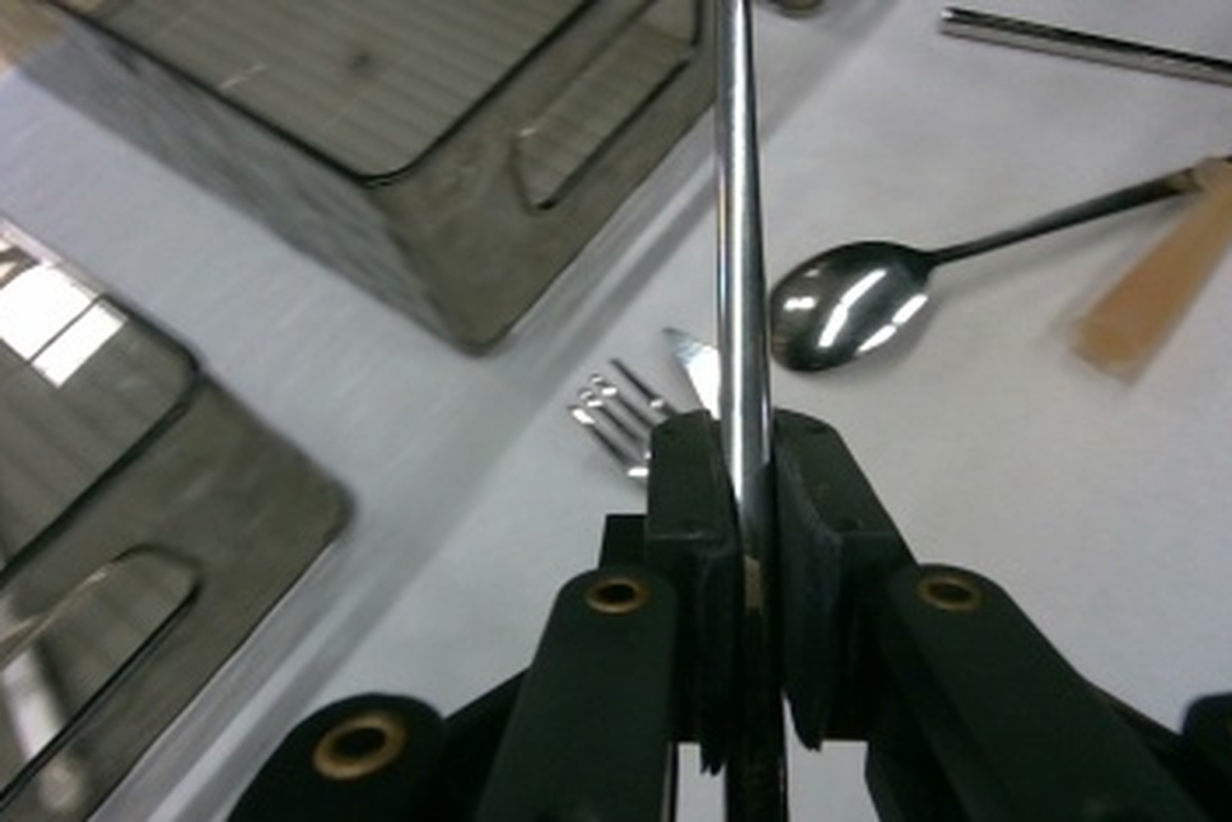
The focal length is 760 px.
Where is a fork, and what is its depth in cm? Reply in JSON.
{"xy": [621, 417], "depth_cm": 21.9}
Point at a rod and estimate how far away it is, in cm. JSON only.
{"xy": [754, 771], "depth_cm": 8.3}
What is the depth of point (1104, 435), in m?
0.208
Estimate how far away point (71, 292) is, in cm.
25.0
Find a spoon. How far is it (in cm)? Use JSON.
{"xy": [841, 302], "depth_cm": 22.1}
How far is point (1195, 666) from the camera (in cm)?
18.0
